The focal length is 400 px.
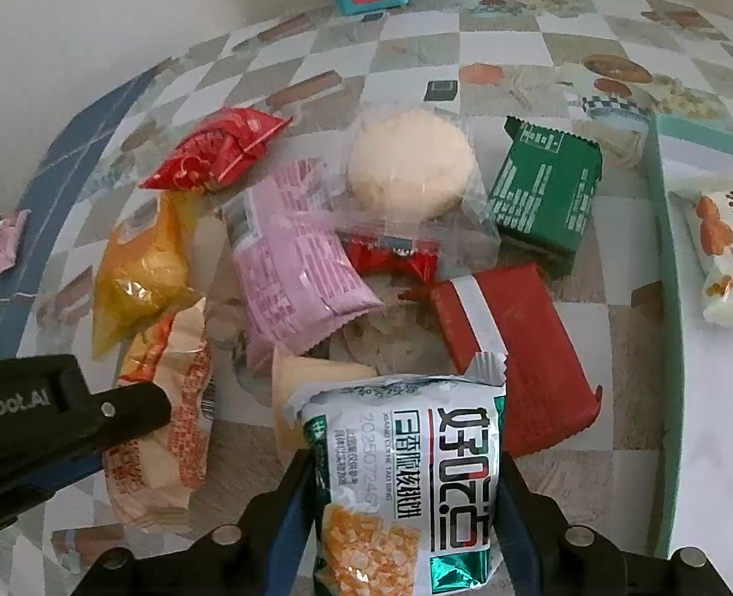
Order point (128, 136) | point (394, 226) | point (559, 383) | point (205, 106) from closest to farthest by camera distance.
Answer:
point (559, 383) < point (394, 226) < point (205, 106) < point (128, 136)

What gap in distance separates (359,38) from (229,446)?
13.06 inches

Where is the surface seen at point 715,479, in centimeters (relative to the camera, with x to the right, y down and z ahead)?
(13.7, 6.6, 9.9)

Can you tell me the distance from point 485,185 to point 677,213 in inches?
3.92

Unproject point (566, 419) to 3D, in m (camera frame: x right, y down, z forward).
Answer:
(0.064, 0.038, 0.112)

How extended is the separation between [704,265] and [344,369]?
160mm

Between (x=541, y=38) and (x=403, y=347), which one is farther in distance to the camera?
(x=541, y=38)

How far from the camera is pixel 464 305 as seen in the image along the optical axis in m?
0.14

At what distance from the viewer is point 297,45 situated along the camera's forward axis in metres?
0.33

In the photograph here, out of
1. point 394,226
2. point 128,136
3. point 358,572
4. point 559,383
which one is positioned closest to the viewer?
point 358,572

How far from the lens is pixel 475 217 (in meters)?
0.15

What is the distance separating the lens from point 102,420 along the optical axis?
0.316 ft

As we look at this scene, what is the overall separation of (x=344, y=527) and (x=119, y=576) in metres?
0.06

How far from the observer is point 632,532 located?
4.13 inches

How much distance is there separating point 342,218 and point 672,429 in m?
0.15

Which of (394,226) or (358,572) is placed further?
(394,226)

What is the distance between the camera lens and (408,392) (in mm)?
98

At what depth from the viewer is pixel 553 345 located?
122 mm

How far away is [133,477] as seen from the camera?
0.389 feet

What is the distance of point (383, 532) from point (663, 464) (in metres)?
0.11

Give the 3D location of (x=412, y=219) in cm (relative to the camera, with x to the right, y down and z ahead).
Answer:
(1.8, -3.2, 16.2)

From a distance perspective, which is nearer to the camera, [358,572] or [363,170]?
[358,572]

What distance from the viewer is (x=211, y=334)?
0.20m
